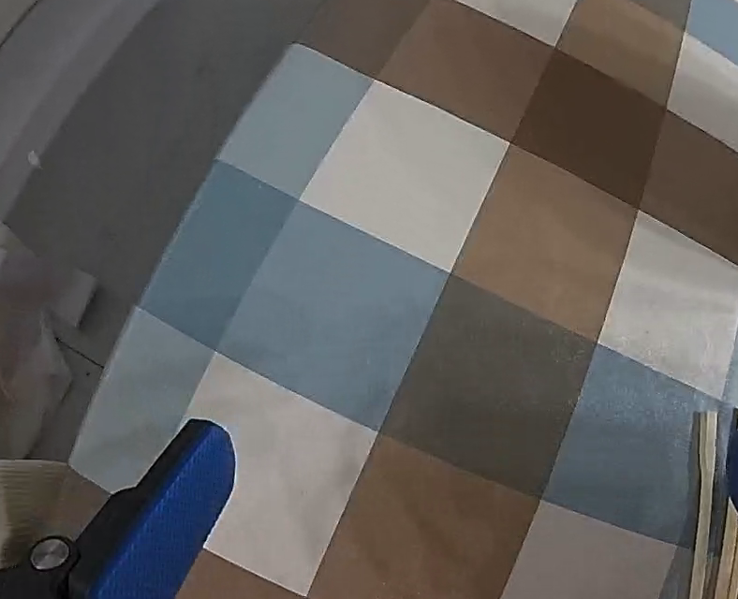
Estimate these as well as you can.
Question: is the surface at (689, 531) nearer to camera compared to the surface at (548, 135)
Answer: yes

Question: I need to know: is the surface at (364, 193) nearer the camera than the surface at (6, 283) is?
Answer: yes

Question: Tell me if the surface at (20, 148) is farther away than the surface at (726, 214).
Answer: yes

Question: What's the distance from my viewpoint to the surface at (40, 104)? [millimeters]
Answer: roughly 593 mm

